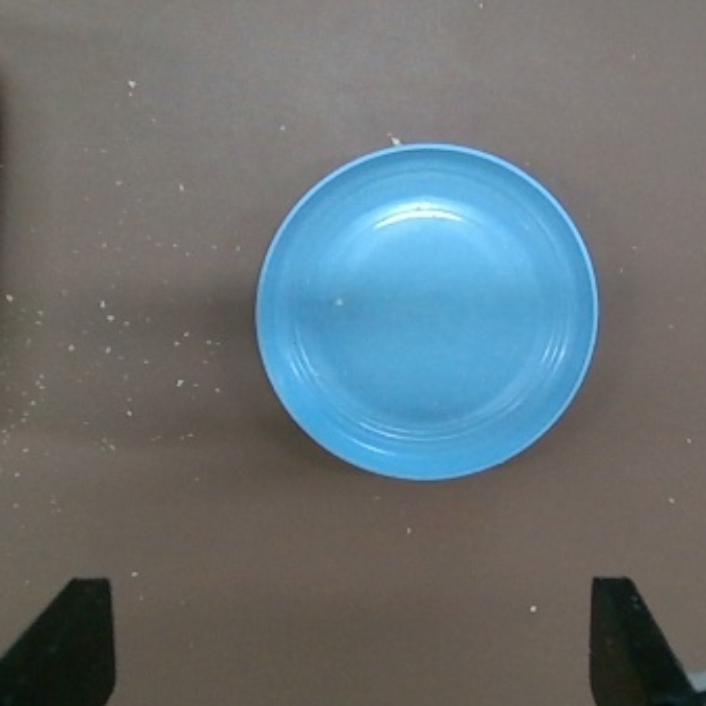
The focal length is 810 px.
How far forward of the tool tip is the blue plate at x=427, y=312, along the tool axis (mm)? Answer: 325 mm
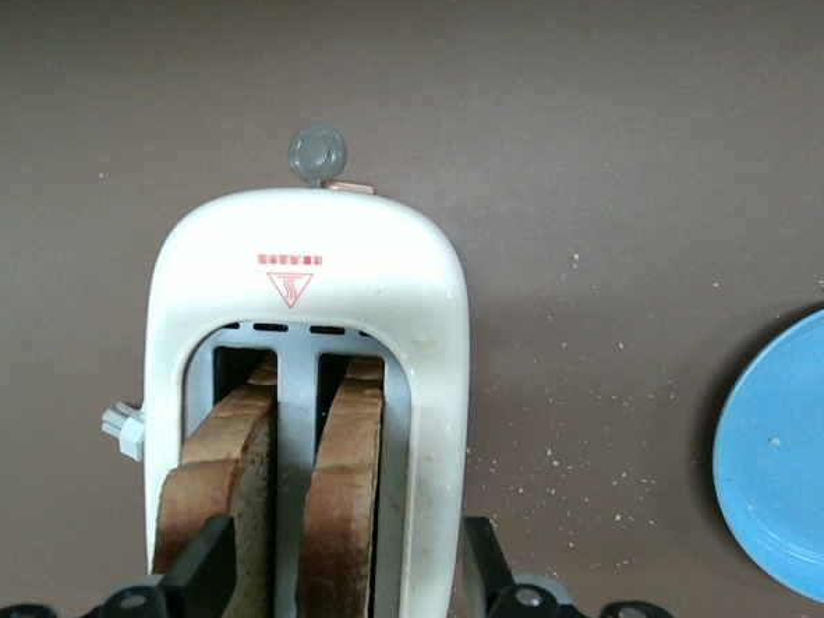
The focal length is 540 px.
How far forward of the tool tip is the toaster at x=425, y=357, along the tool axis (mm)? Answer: 36 mm
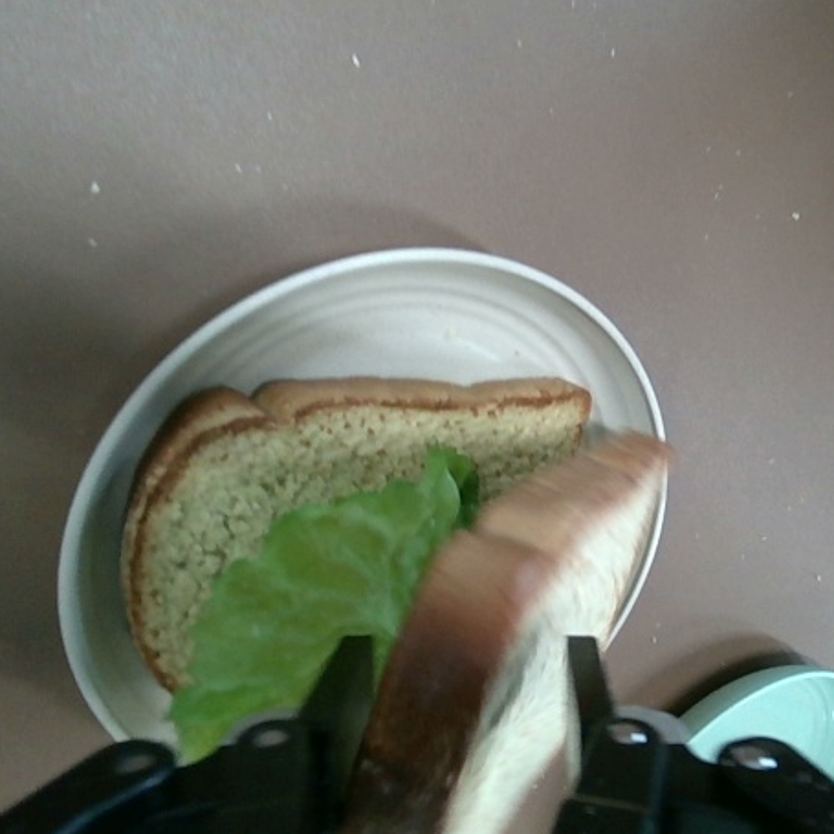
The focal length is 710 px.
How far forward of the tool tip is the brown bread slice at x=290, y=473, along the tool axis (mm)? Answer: 36 mm
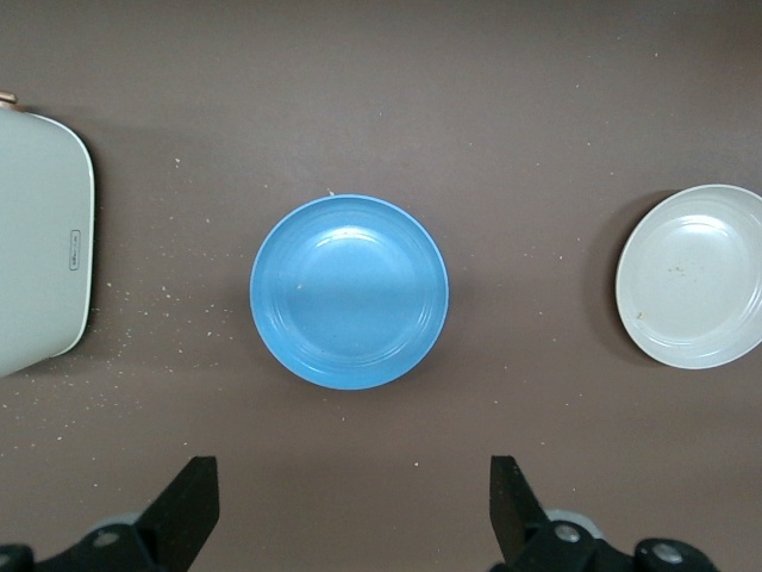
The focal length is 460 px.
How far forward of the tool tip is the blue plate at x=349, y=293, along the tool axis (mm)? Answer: 318 mm
